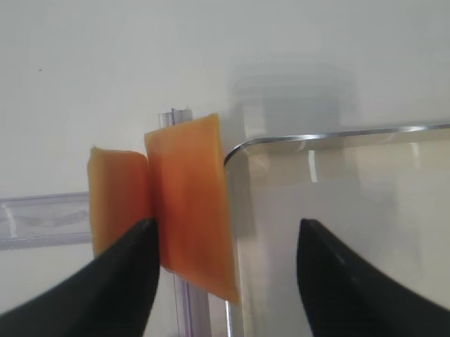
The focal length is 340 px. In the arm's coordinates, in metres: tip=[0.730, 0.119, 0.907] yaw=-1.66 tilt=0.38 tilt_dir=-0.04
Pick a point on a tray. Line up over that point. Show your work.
Tray: pixel (337, 135)
Spot straight below the gripper: (228, 215)
Gap right in the image ≈ 0.070 m
Gap up in the image ≈ 0.039 m
Image right, in the arm's axes = (cos(yaw), sin(yaw)) = (cos(-1.66), sin(-1.66)) = (-0.089, -0.996)
Image up, in the arm's axes = (-sin(yaw), cos(yaw)) = (0.996, -0.089)
Move = gap right * image right + gap up * image up = 0.070 * (-0.089, -0.996) + 0.039 * (0.996, -0.089) = (0.033, -0.073) m
Goal = tip + move = (0.730, 0.119) + (0.033, -0.073) = (0.763, 0.046) m
Length of the move = sqrt(0.033^2 + (-0.073)^2) = 0.080 m
Already lined up (within 0.02 m)? 0.080 >= 0.02, so no
